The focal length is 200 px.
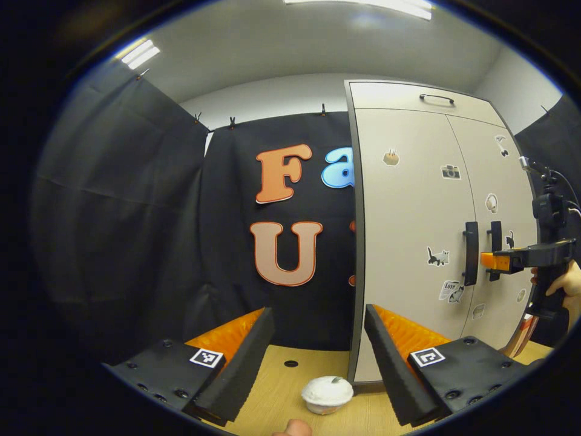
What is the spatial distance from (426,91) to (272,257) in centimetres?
95.2

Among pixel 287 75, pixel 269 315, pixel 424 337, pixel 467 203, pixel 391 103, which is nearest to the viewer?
pixel 424 337

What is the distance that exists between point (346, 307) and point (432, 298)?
52.6 centimetres

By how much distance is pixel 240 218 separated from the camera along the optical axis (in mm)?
950

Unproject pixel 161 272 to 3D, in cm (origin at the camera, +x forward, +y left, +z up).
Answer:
(63.6, 53.5, -24.2)

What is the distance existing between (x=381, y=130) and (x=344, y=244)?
546 millimetres

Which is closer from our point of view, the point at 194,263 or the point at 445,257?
the point at 445,257

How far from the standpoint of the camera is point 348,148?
2.739 ft

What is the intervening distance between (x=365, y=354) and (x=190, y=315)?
754 millimetres

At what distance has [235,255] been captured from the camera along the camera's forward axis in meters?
0.909

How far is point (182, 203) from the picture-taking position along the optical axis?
83.5 cm

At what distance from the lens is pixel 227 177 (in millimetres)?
974

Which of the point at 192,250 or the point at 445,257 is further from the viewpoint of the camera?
the point at 192,250

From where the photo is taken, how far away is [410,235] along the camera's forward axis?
32.2cm

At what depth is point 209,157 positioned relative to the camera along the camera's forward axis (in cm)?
100.9

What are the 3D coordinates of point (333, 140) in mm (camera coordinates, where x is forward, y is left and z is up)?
(881, -202, 440)

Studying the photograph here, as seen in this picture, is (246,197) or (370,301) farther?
(246,197)

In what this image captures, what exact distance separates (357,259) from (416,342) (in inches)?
11.21

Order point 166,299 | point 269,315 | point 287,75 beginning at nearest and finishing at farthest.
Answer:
point 269,315 < point 166,299 < point 287,75

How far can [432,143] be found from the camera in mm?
329

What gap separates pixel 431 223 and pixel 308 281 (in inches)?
24.20

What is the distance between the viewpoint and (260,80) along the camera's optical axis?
172.5 cm

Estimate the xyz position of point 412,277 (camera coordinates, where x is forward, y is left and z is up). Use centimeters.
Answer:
(30.7, -23.4, -13.4)
